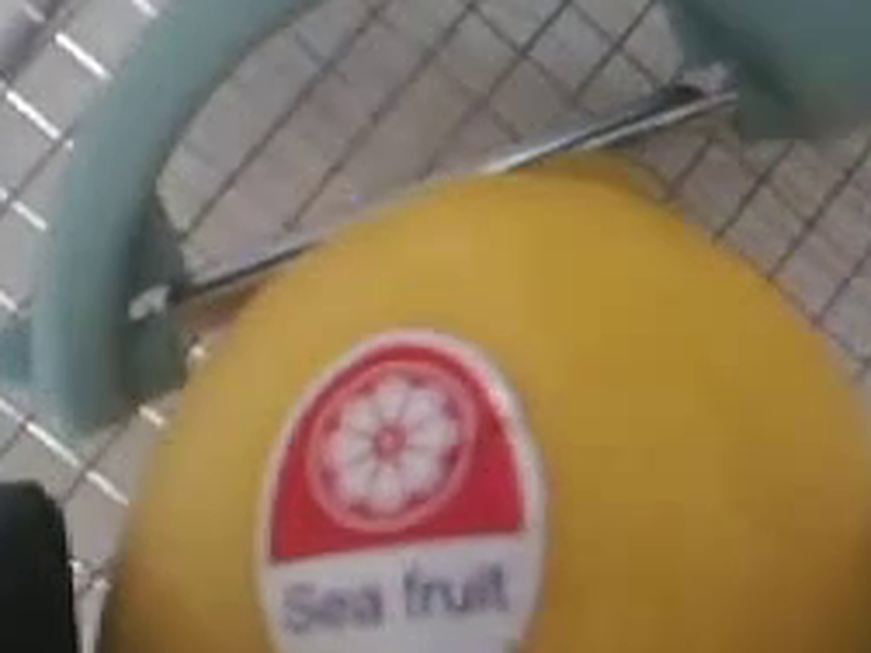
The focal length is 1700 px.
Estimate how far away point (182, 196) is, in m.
0.170
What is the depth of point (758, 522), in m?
0.104
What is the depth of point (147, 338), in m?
0.140
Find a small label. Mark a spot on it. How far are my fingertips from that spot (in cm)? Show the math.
Where the fingertips would meet: pixel (535, 602), depth ~ 12.0 cm
Small label: pixel (404, 498), depth ~ 10.3 cm
Forward = object depth - fingertip depth = 10.3 - 12.0 = -1.7 cm
Right of the fingertips ~ -0.8 cm
Down from the fingertips ~ -1.1 cm
Straight-line distance = sqrt(forward**2 + right**2 + down**2) = sqrt((-1.7)**2 + (-0.8)**2 + (-1.1)**2) = 2.2 cm
